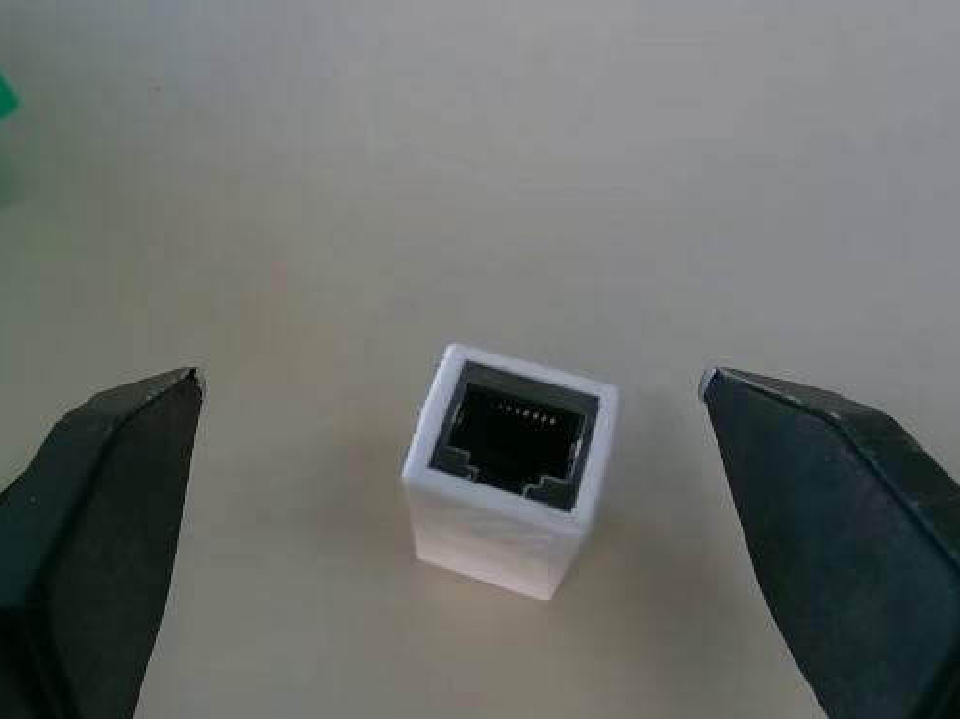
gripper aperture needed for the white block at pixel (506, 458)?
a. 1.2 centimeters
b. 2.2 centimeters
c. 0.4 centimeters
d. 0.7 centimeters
b
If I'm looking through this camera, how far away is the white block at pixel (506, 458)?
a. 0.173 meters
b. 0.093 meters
b
